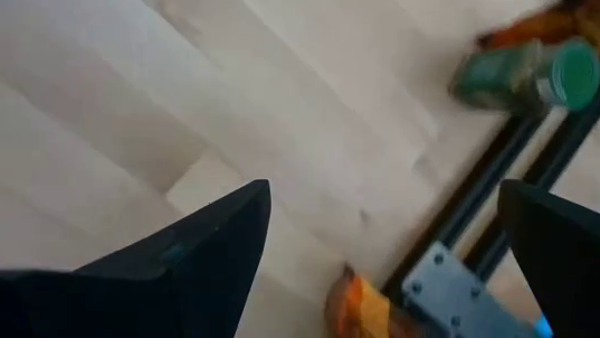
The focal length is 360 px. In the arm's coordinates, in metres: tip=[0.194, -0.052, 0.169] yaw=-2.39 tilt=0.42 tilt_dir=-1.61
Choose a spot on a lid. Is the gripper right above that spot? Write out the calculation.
Lid: at (574, 76)
Going straight down, the gripper lands at: (296, 144)
Gap right in the picture: about 0.174 m
Gap up in the picture: about 0.048 m
Picture right, in the arm's axes = (cos(yaw), sin(yaw)) = (cos(-2.39), sin(-2.39)) = (-0.731, -0.683)
Picture up, in the arm's axes = (-sin(yaw), cos(yaw)) = (0.683, -0.731)
Move = gap right * picture right + gap up * picture up = 0.174 * (-0.731, -0.683) + 0.048 * (0.683, -0.731) = (-0.094, -0.154) m
Target = tip + move = (0.194, -0.052) + (-0.094, -0.154) = (0.100, -0.206) m
Distance to move = sqrt((-0.094)^2 + (-0.154)^2) = 0.180 m
Lined up (within 0.02 m)? 0.180 >= 0.02, so no
